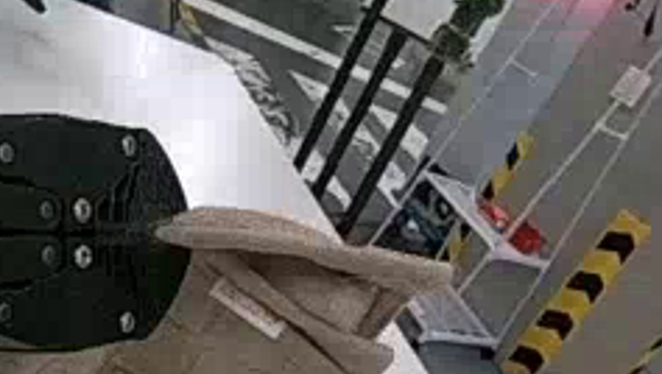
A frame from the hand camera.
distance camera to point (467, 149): 277 centimeters.
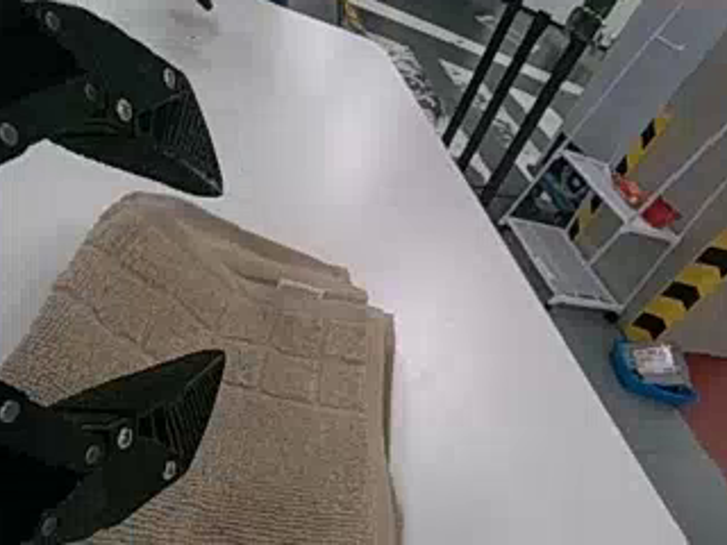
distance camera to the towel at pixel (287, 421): 27 centimeters.
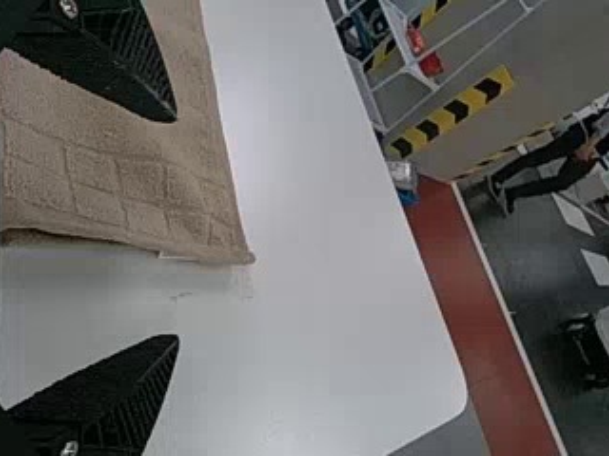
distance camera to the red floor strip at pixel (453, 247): 258 centimeters.
